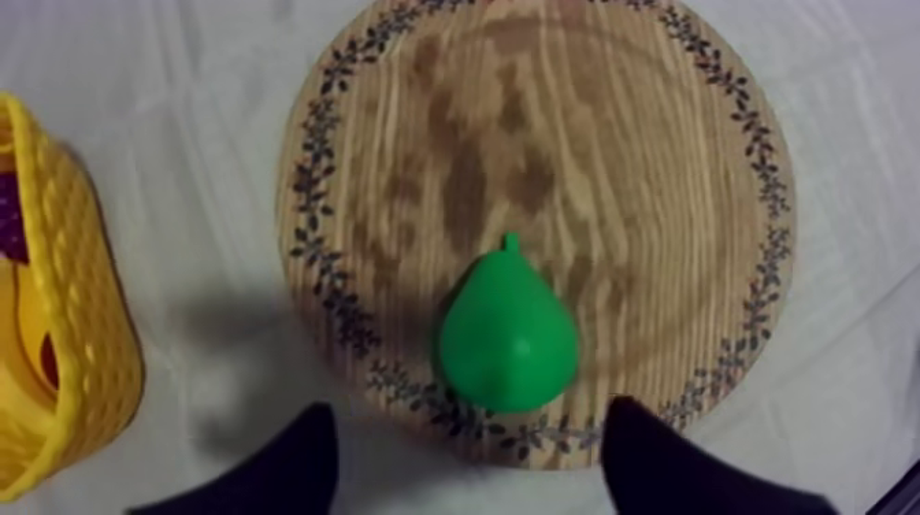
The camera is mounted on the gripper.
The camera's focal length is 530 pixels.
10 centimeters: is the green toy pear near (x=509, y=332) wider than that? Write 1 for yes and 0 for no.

0

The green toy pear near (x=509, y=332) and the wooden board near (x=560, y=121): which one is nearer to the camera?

the green toy pear

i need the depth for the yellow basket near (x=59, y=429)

17.5 centimeters

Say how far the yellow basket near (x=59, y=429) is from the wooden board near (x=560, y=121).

31.5 centimeters

